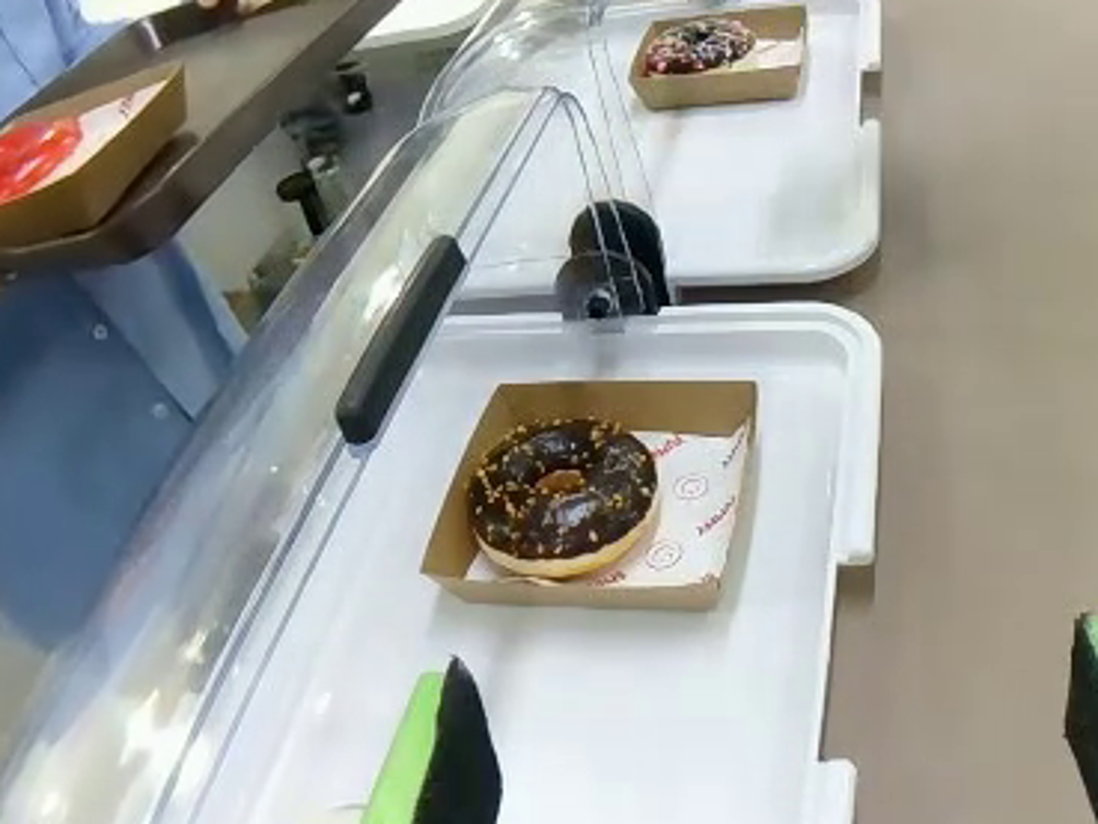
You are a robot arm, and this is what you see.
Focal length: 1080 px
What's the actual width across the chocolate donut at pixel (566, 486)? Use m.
Something like 0.09 meters.

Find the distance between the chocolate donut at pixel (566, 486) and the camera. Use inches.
I'd say 20 inches.

